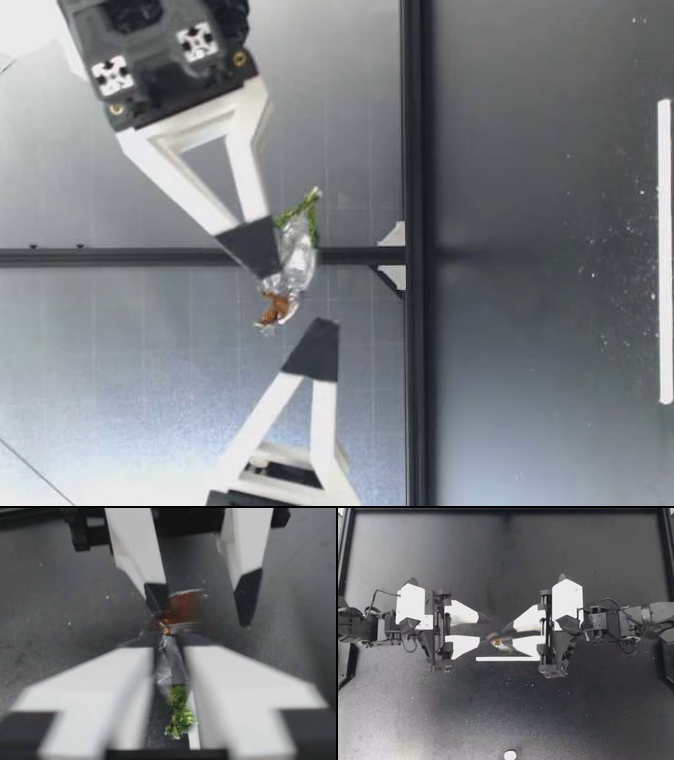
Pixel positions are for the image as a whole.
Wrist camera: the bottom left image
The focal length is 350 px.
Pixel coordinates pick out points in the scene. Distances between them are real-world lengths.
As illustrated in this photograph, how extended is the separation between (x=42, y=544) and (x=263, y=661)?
0.363m

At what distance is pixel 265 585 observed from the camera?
416 millimetres

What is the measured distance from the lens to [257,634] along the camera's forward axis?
376 mm

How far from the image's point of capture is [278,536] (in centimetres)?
46.3

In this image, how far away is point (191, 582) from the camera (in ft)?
1.418

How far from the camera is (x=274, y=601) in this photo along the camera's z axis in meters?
0.400

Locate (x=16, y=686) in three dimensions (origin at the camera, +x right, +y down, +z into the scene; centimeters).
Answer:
(-16.5, 5.7, 37.5)

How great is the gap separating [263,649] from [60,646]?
0.739ft

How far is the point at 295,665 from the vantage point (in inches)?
13.73

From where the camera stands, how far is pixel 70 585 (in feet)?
1.499

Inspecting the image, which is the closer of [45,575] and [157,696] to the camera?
[157,696]

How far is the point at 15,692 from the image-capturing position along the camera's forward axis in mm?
371

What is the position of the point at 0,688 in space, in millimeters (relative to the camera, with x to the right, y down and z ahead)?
(-182, 60, 376)

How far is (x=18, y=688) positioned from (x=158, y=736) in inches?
6.48

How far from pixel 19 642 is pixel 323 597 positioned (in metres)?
0.354

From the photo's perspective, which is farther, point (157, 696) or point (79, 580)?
point (79, 580)

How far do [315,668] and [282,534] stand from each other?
8.10 inches

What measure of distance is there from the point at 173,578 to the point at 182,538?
7.7 cm

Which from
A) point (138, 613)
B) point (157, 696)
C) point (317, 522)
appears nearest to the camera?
point (157, 696)

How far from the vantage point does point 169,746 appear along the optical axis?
31.6 cm

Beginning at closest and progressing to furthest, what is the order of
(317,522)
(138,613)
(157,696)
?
(157,696) → (138,613) → (317,522)

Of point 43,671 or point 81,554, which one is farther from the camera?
point 81,554

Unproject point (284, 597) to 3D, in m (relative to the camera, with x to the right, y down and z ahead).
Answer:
(0.134, -0.042, 0.402)
